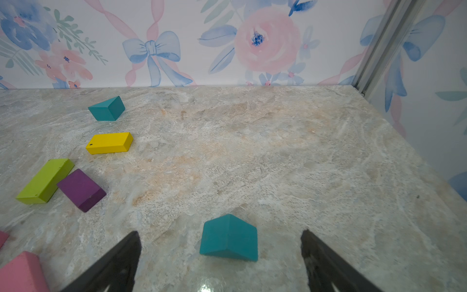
sideways move to the teal prism located at (228, 237) (centimeters; use signs: + is left) = -0.4
fingertip advance needed to reach the teal prism located at (228, 237) (centimeters) = 3.4
